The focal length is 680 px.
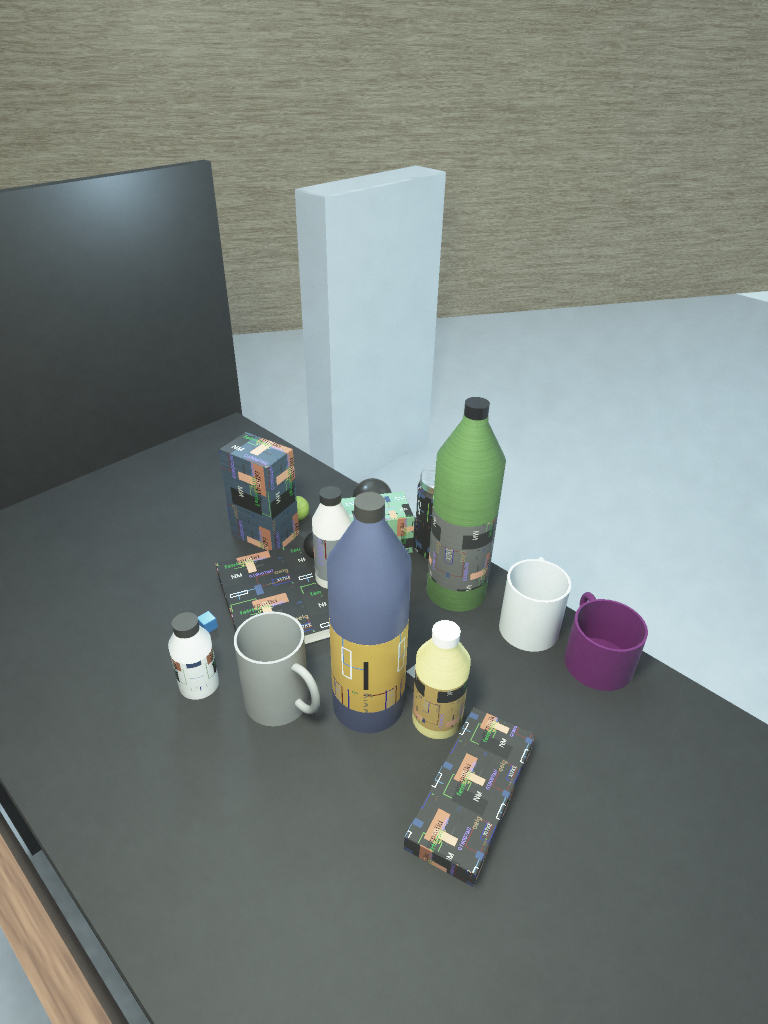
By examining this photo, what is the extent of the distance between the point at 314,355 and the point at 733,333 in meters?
2.939

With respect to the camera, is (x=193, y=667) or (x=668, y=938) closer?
(x=668, y=938)

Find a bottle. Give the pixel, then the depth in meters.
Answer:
(465,511), 0.860 meters

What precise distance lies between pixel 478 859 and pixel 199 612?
50.1 cm

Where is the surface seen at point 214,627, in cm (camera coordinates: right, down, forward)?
(-23.3, 15.9, 93.1)

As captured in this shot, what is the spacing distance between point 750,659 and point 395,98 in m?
3.073

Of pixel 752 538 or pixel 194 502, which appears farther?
pixel 752 538

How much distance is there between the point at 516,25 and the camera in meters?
3.369

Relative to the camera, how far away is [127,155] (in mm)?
3285

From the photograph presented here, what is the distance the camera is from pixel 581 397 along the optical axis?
3393 millimetres

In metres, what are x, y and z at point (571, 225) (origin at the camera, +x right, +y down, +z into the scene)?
(1.124, -1.718, 4.059)

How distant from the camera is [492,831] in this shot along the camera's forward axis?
2.253 ft

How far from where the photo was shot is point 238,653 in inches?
29.69

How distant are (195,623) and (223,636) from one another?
0.140 meters

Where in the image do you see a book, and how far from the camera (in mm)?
(275,590), 967 mm

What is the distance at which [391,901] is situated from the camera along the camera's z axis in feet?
2.155

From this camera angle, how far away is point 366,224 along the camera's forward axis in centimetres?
220.3

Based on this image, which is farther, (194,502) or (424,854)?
(194,502)

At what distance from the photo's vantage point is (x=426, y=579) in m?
1.021
